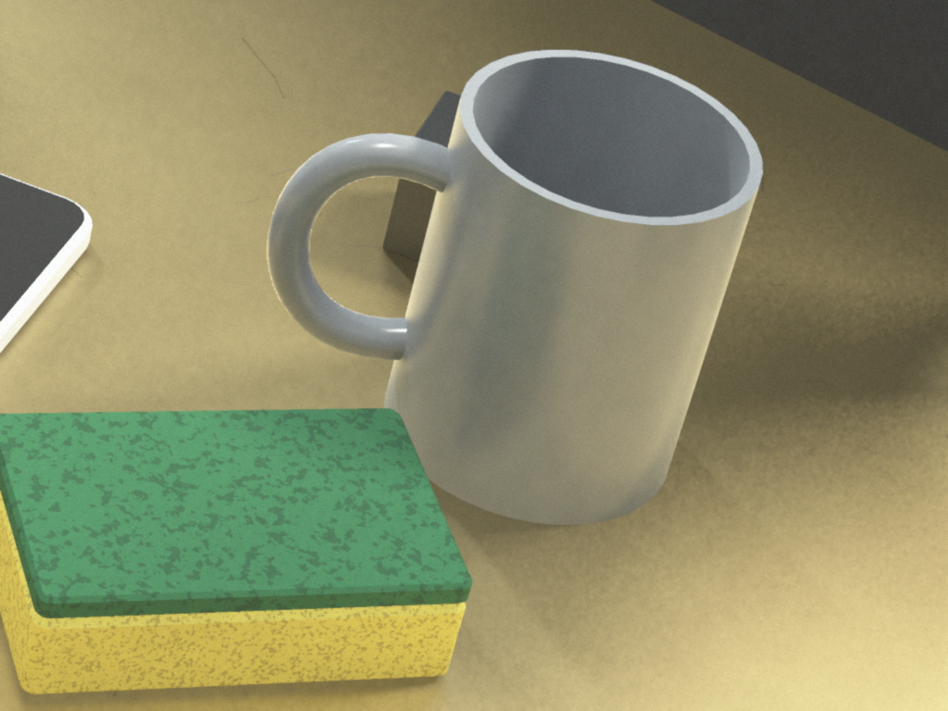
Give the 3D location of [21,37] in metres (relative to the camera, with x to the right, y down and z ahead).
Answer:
(-0.123, -0.086, 0.900)

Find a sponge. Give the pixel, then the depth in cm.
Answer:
(221, 550), 70.1 cm

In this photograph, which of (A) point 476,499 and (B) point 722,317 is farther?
(B) point 722,317

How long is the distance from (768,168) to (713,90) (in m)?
0.039

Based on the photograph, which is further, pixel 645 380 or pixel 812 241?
pixel 812 241

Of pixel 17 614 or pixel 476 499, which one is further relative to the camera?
pixel 476 499

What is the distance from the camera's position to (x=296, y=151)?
885 millimetres

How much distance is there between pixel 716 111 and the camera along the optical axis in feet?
2.547

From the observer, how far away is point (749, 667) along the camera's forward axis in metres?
0.753

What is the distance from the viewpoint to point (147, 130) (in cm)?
87.7

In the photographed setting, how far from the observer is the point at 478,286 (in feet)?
2.463

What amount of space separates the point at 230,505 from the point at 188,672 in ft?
0.125

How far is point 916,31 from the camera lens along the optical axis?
1.111 metres

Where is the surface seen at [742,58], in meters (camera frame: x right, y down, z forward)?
(0.079, -0.087, 0.977)

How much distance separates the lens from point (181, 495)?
713 millimetres

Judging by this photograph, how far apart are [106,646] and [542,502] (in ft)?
0.421

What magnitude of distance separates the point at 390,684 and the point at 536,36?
29.3 centimetres

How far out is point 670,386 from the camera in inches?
30.22
